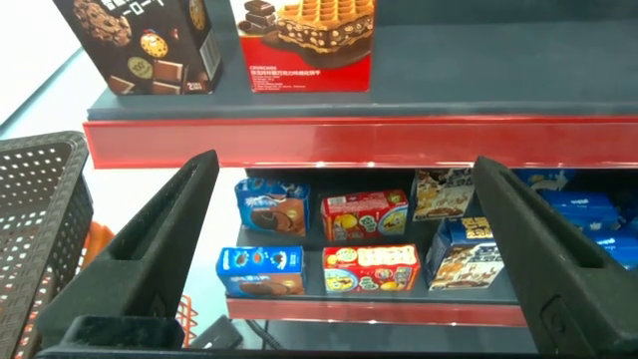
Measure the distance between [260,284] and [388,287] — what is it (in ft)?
0.689

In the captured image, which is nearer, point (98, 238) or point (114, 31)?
point (114, 31)

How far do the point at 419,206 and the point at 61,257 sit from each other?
52.3cm

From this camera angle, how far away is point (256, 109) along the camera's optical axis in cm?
25.1

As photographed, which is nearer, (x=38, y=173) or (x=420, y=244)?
(x=38, y=173)

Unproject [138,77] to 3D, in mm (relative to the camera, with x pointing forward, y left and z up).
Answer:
(258, 143, 84)

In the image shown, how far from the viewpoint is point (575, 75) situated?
264mm

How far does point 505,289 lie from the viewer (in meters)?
0.532

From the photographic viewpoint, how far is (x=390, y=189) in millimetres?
632

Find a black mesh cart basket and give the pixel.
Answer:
(41, 215)

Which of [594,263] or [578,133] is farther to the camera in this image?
[578,133]

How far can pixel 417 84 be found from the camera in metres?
0.261

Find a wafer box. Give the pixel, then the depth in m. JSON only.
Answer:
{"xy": [303, 40], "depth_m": 0.232}

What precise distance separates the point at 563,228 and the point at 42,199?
462 millimetres

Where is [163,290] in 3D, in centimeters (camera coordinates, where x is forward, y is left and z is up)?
(8.3, 3.9, -2.7)

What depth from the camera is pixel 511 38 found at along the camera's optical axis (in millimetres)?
309

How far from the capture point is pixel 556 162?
0.826 ft

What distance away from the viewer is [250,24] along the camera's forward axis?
0.225 meters

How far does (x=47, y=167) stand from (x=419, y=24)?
1.363 feet

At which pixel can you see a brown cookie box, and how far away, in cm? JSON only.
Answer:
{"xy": [140, 45], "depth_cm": 23.8}
